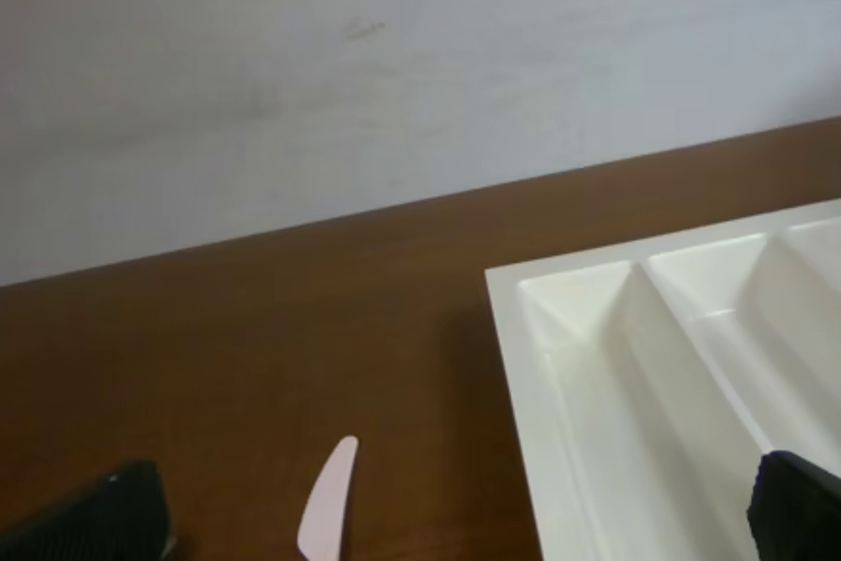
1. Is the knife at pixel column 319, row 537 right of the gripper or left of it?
Left
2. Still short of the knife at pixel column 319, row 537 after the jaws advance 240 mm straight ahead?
No
